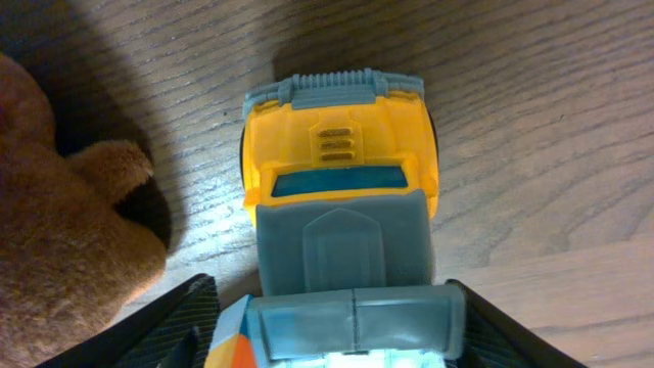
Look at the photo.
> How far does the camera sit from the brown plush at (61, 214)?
Depth: 0.104 meters.
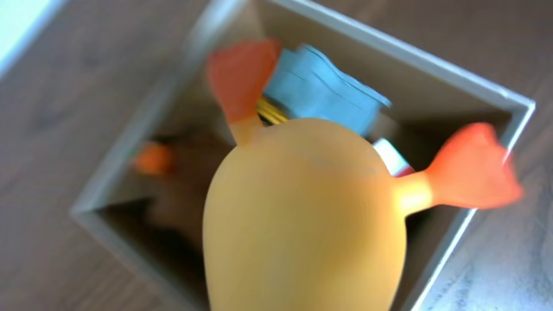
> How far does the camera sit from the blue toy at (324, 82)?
Depth: 0.191 meters.
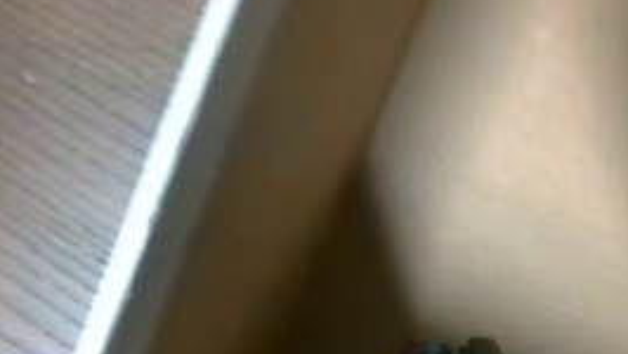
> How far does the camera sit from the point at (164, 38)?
Depth: 0.196 meters.
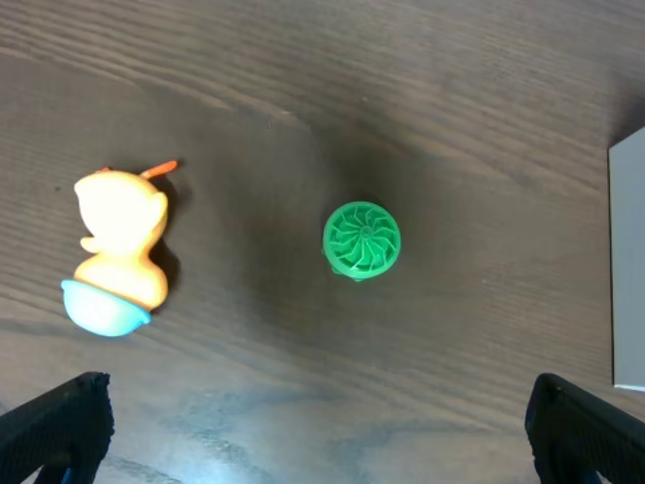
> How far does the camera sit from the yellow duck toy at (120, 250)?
Depth: 0.261 meters.
